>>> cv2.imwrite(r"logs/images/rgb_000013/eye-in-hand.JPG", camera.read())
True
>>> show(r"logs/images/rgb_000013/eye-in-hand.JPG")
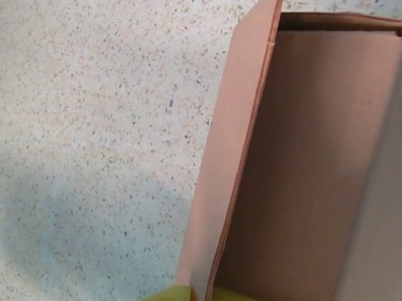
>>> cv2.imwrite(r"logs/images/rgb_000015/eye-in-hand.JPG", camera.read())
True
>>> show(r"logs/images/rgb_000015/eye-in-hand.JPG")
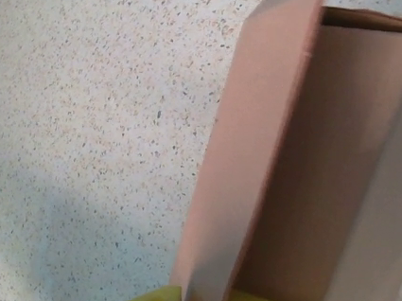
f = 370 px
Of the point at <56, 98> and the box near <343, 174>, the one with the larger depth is the point at <56, 98>.
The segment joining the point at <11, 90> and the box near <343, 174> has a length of 17.5 inches.
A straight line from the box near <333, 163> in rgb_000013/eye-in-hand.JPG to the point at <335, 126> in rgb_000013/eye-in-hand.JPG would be 0.3 inches long.
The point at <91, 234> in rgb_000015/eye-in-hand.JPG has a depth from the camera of 12.0 inches.
